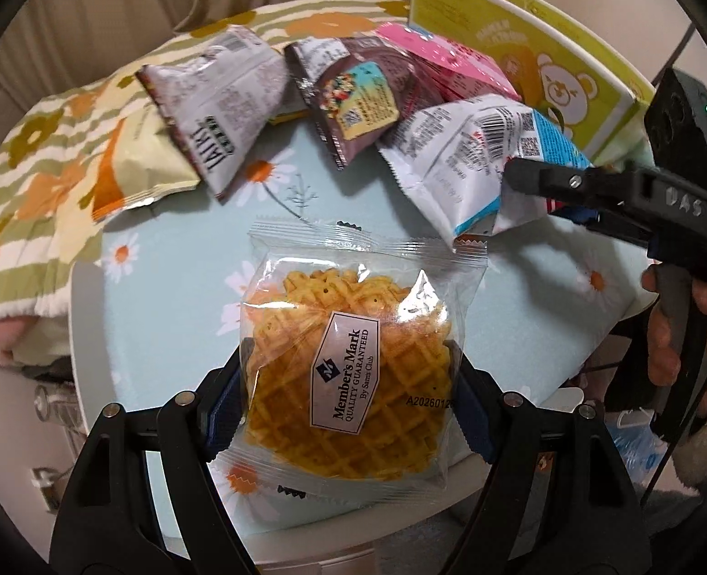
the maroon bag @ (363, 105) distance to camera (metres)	0.14
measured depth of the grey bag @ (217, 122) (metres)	0.14
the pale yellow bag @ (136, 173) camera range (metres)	0.14
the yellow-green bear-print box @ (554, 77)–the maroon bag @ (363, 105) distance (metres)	0.18
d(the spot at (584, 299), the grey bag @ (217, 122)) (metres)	0.29
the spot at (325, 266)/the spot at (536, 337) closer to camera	spot at (325, 266)
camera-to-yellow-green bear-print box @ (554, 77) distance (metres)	0.14
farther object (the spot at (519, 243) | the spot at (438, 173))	spot at (519, 243)
